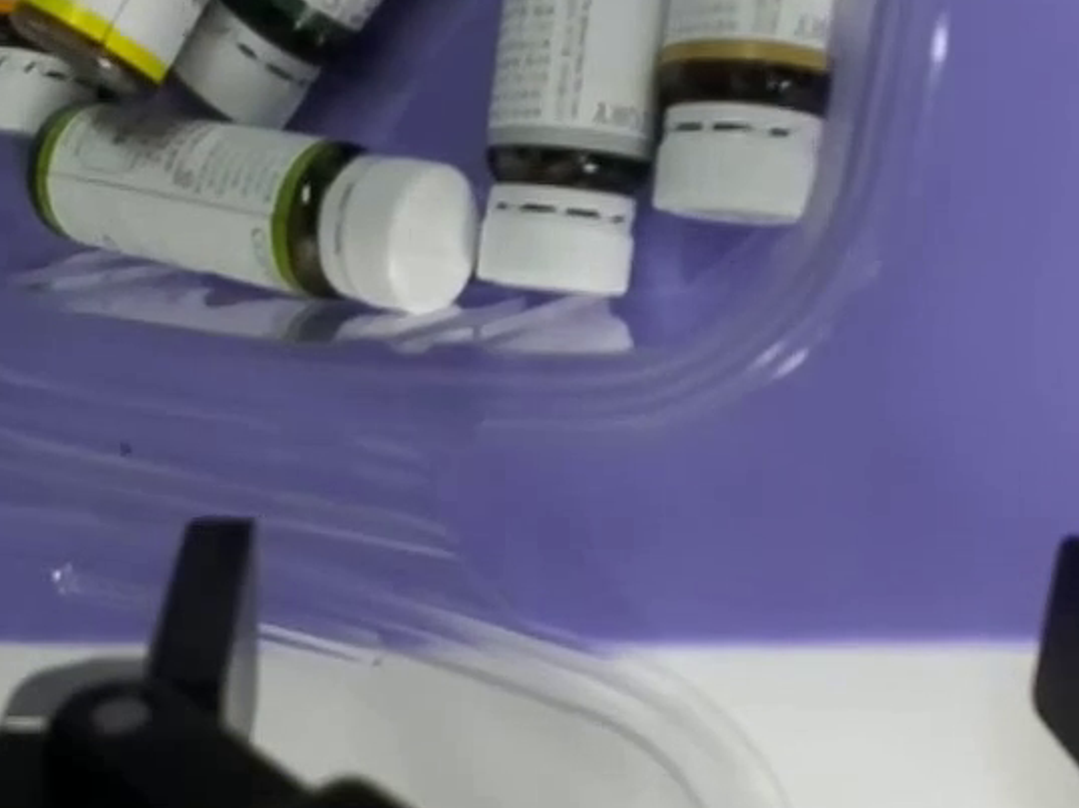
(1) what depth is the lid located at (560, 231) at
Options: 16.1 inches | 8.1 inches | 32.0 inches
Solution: 8.1 inches
